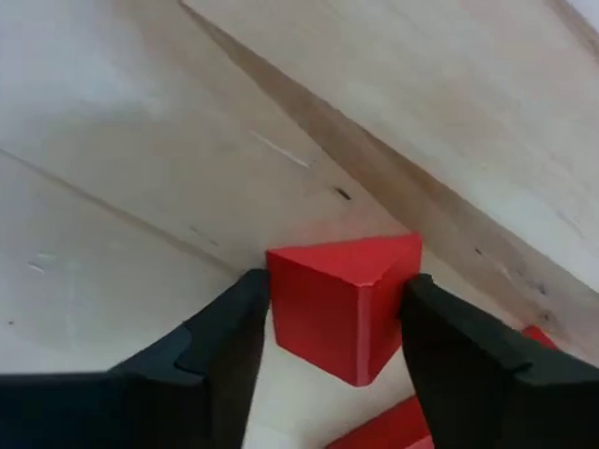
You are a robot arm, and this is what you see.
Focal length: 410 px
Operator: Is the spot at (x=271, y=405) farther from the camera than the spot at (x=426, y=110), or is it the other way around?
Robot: spot at (x=271, y=405)
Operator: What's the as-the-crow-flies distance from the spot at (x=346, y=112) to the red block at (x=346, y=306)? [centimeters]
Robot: 4.1
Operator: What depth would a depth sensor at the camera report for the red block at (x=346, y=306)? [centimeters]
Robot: 8.7
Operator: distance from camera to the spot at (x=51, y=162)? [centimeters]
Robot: 8.1
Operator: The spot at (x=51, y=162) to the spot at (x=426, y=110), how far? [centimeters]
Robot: 7.9
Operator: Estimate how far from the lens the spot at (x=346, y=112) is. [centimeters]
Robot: 8.5
